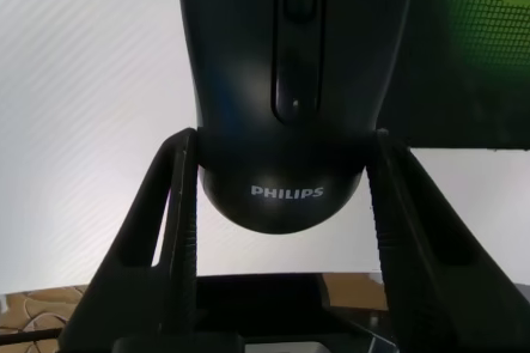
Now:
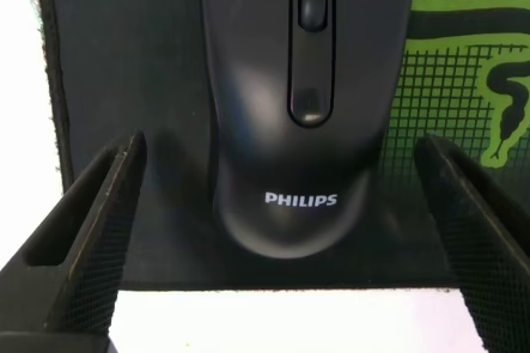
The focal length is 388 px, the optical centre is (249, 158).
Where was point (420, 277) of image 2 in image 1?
[483, 142]
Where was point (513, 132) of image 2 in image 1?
out of view
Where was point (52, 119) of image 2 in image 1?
hidden
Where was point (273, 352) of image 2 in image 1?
hidden
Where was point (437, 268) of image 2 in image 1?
[493, 137]
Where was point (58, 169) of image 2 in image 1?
hidden
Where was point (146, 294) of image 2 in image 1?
hidden
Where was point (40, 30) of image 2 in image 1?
out of view
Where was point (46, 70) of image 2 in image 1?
hidden
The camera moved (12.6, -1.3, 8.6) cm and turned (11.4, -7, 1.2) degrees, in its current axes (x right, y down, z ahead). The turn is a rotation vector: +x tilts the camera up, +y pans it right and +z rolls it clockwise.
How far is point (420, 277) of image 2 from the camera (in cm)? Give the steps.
Same point in image 1: (483, 142)
Lens distortion: small
Without the rotation = (483, 142) rotated by (-11.4, 7, -1.2) degrees = (557, 216)
Disparity in x = 557 − 420 = 137 px
Pixels from centre = 557 − 249 = 308 px
Depth = (focal length × move right − pixels from centre × move ahead) / disparity = (388 × 12.6 − 308 × 8.6) / 137 = (4888.8 − 2648.8) / 137 = 2240 / 137 = 16.4 cm
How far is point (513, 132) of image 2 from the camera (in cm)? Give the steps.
Same point in image 1: out of view, so can't triangulate
Estimated depth ≈ 14.1 cm
